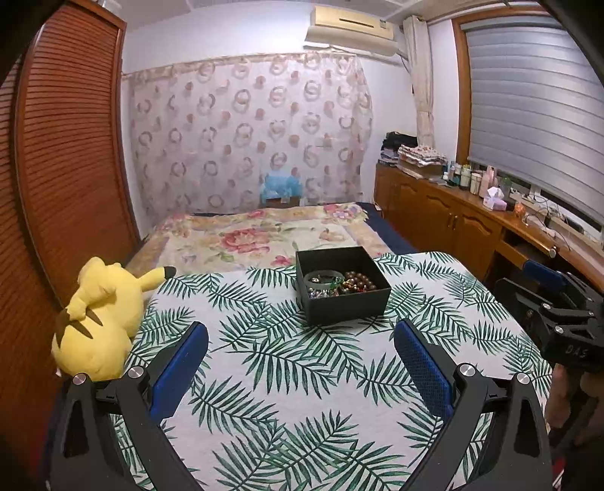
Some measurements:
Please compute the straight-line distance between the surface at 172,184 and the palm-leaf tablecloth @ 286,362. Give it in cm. 214cm
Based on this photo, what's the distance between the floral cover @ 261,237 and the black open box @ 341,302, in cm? 96cm
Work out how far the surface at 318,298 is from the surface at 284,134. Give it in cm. 197cm
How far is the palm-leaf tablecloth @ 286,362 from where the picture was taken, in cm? 28cm
